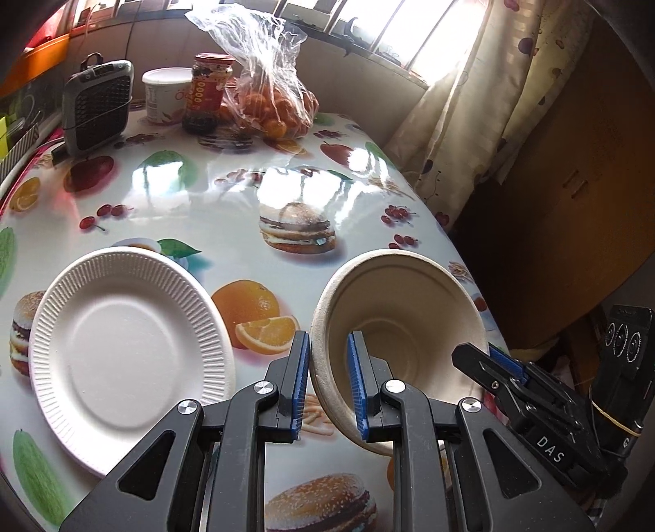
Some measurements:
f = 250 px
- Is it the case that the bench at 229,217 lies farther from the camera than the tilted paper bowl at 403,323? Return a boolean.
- true
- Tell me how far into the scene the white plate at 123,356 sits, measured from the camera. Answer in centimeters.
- about 13.3 cm
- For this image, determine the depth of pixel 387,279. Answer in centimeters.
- about 16.9 cm
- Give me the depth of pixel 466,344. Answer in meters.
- about 0.145 m
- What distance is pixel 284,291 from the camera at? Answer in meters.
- about 0.236 m
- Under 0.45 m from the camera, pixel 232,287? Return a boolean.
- true
